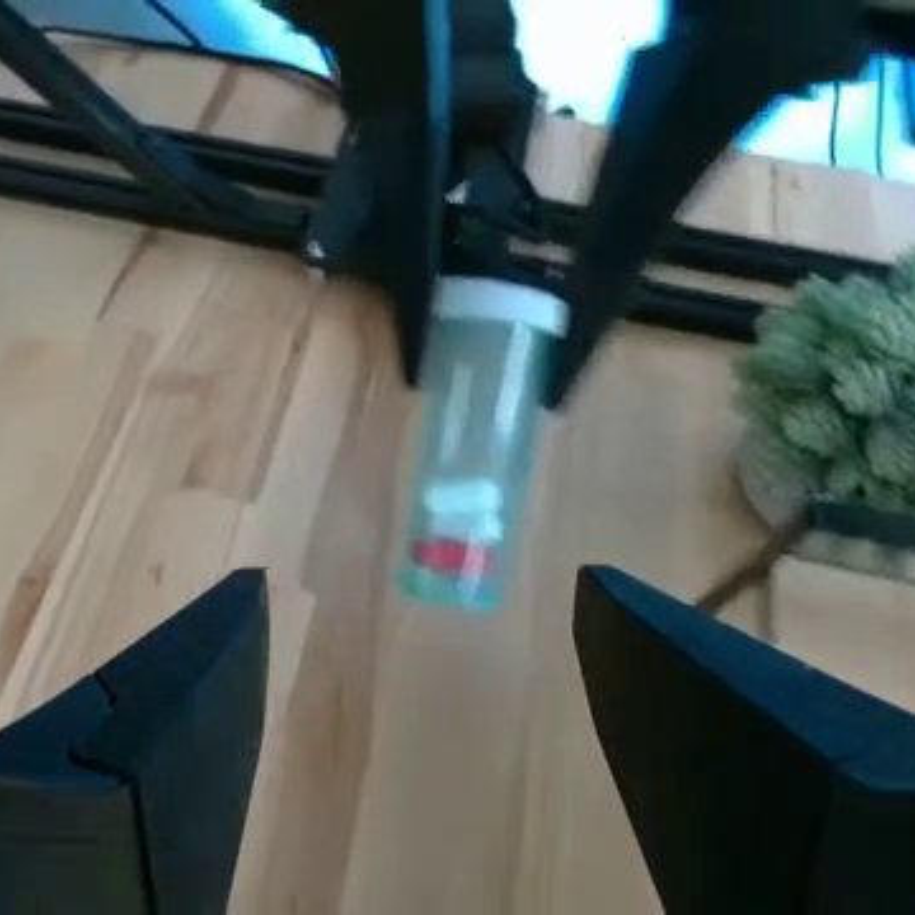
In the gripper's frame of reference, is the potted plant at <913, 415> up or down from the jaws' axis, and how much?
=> Down 48 mm.
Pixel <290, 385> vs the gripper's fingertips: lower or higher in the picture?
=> Higher.
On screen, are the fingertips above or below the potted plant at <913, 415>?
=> Below.
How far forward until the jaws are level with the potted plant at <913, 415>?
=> ~232 mm.
